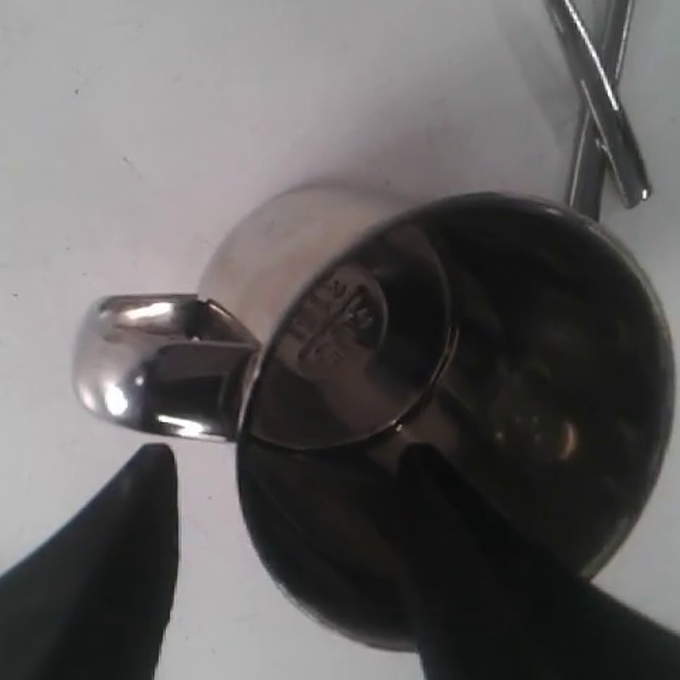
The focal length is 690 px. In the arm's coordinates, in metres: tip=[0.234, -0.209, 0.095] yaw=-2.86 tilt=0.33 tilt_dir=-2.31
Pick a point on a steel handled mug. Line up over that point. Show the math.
Steel handled mug: at (485, 326)
Going straight down, the gripper lands at: (204, 371)
Error right in the picture ≈ 0.062 m
Error up in the picture ≈ 0.017 m
Picture right, in the arm's axes = (cos(yaw), sin(yaw)) = (cos(-2.86), sin(-2.86)) = (-0.961, -0.278)
Picture up, in the arm's axes = (-sin(yaw), cos(yaw)) = (0.278, -0.961)
Move = error right × picture right + error up × picture up = 0.062 × (-0.961, -0.278) + 0.017 × (0.278, -0.961) = (-0.055, -0.034) m
Target = tip + move = (0.234, -0.209) + (-0.055, -0.034) = (0.179, -0.243) m
Distance to move = √((-0.055)² + (-0.034)²) = 0.065 m
Lined up already (within 0.02 m)? 0.065 ≥ 0.02, so no
